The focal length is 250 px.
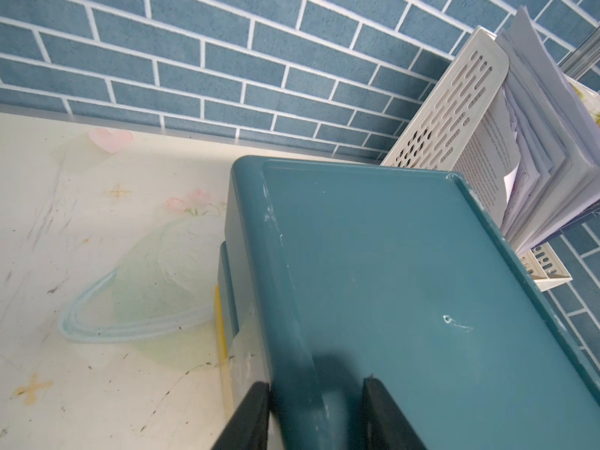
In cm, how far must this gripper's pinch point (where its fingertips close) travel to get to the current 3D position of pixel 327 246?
5.6

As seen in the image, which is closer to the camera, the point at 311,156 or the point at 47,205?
the point at 47,205

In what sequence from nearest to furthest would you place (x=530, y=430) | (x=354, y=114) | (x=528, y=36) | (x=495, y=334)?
(x=530, y=430) → (x=495, y=334) → (x=528, y=36) → (x=354, y=114)

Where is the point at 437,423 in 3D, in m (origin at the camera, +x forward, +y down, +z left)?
(0.093, 0.074, -0.055)

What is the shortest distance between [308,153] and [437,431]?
1.638 feet

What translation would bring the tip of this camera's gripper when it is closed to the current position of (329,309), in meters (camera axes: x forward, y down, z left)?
(0.014, -0.021, -0.006)

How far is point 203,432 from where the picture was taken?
0.814ft

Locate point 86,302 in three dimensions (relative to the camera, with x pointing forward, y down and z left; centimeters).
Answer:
(28.1, 7.8, 22.7)

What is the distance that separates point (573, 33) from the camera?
18.13 inches

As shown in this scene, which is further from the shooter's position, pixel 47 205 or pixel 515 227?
pixel 47 205

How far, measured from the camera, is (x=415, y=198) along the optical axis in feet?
0.56

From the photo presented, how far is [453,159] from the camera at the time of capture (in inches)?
13.52

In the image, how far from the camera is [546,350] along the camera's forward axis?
131 millimetres

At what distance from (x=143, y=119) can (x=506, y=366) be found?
546mm

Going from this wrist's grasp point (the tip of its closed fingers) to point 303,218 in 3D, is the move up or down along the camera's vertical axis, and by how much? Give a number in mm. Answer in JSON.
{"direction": "up", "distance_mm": 58}

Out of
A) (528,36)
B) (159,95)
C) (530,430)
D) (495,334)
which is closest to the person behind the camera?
(530,430)

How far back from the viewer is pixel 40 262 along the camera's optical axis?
0.29 m

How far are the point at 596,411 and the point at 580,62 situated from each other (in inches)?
26.93

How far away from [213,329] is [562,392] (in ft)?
0.99

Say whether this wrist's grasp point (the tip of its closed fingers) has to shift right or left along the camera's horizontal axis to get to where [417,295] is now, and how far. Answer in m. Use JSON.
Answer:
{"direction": "right", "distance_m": 0.055}

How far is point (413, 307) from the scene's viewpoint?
0.396 ft

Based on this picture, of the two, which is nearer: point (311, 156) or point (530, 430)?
point (530, 430)

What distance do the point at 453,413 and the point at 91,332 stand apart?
32.8cm

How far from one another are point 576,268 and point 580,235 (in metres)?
0.07

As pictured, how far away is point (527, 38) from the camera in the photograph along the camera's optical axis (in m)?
0.26

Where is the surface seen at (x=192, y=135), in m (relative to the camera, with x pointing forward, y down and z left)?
(0.470, -0.147, 0.188)

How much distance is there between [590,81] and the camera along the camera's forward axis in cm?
48.5
